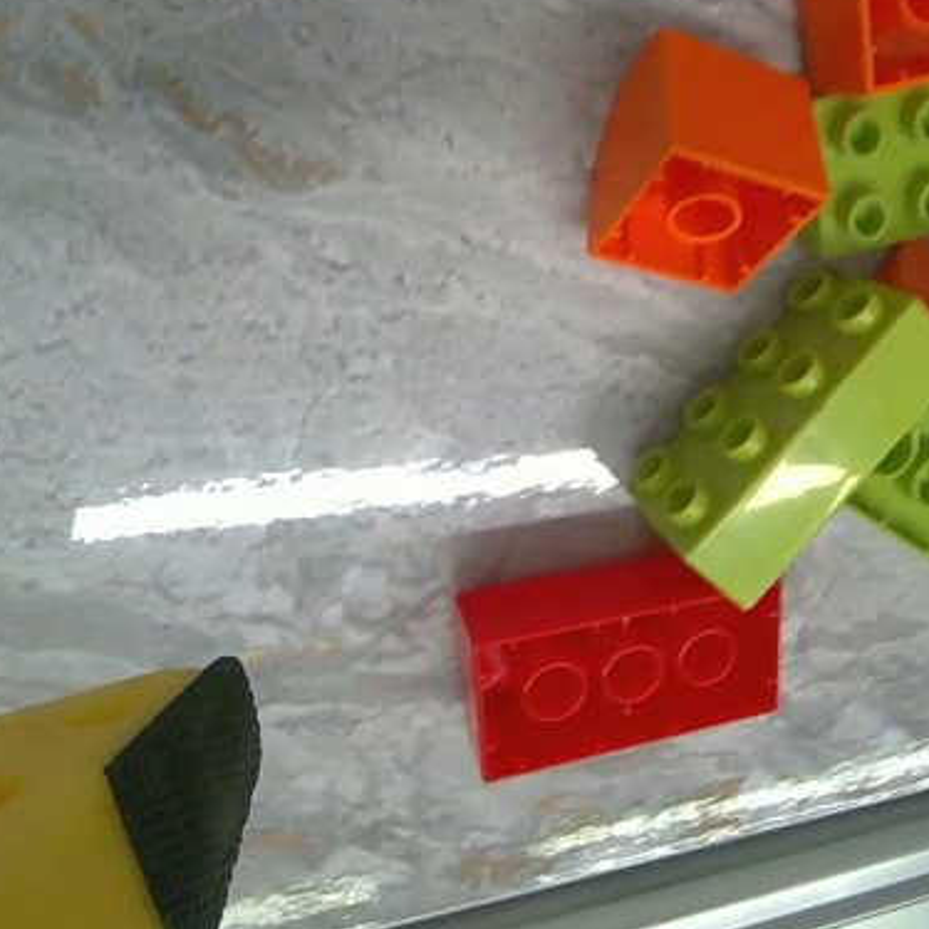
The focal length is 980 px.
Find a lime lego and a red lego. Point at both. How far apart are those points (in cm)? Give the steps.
Lime lego: pixel (798, 429), depth ≈ 17.6 cm
Red lego: pixel (623, 665), depth ≈ 19.2 cm
Gap across the image ≈ 5.7 cm
Depth gap = 19.2 − 17.6 = 1.6 cm
Total distance = √(gap across the image² + depth gap²) = √(5.7² + 1.6²) = 5.9 cm
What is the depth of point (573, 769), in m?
0.22
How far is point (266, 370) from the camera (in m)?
0.17
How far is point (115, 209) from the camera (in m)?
0.16
